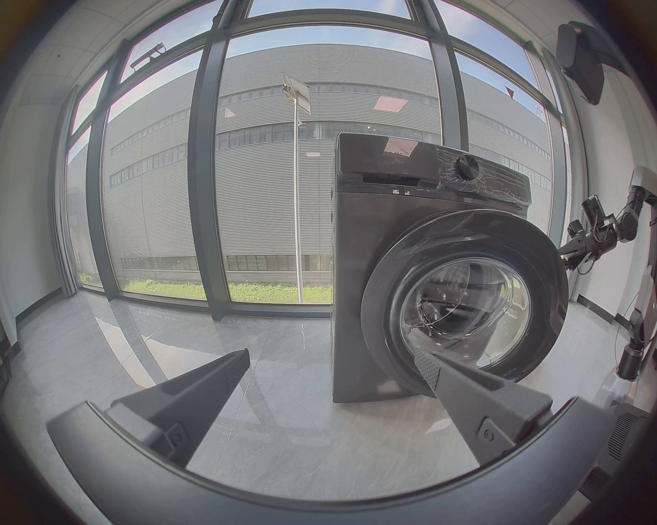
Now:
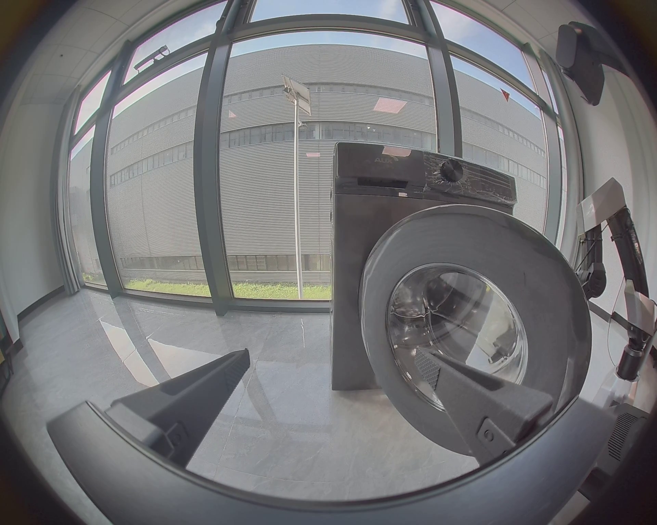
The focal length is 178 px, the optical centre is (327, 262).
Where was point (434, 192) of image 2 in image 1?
[448, 191]
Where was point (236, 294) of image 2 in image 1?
[234, 297]
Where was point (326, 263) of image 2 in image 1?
[327, 263]
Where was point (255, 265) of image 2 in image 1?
[253, 268]
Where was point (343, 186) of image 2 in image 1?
[346, 182]
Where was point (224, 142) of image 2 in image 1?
[224, 142]
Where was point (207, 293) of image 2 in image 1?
[204, 297]
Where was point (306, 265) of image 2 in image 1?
[306, 265]
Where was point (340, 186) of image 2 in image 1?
[343, 183]
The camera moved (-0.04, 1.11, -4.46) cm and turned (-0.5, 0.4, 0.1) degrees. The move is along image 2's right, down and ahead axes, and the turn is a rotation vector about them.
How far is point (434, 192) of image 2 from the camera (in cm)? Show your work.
In image 1: (448, 191)
Lens distortion: too large to triangulate
Depth by eye ≈ 35.9 cm
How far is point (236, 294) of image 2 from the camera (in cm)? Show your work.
In image 1: (234, 297)
Lens distortion: too large to triangulate
Depth by eye ≈ 114.4 cm
